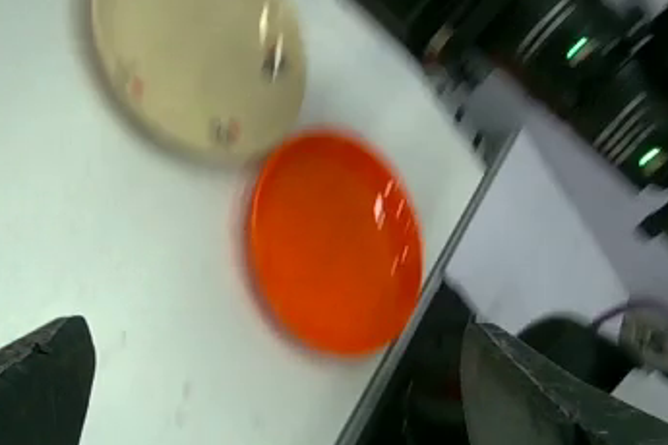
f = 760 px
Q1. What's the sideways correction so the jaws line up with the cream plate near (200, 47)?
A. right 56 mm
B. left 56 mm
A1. B

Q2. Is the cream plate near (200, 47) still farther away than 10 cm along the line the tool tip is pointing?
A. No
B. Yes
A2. B

